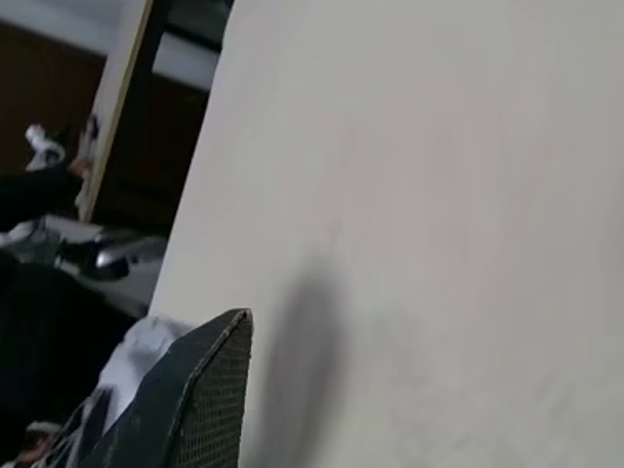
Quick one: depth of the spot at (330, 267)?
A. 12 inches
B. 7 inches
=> A. 12 inches
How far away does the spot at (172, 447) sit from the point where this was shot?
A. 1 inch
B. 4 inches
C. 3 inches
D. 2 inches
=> C. 3 inches
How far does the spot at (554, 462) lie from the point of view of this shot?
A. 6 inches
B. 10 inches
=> A. 6 inches
